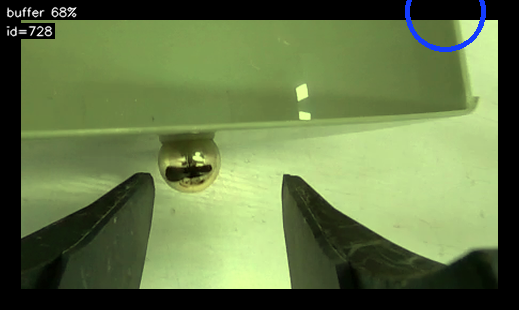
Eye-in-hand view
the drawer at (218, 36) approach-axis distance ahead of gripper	9.7cm
